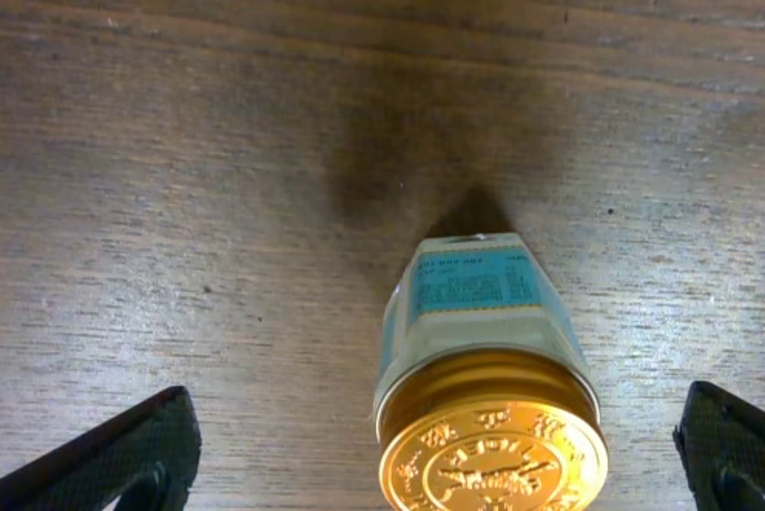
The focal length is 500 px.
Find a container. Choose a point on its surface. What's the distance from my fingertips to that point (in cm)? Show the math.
Where the fingertips would meet: pixel (438, 411), depth: about 9.5 cm
Container: pixel (485, 395), depth: about 7.6 cm
Ahead = object depth - fingertip depth = 7.6 - 9.5 = -1.9 cm
Right of the fingertips: about 0.7 cm
Down from the fingertips: about -0.9 cm
Total distance = sqrt(ahead^2 + right^2 + down^2) = sqrt((-1.9)^2 + 0.7^2 + (-0.9)^2) = 2.2 cm
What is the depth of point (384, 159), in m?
0.111
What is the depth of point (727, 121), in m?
0.109
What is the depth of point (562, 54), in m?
0.101
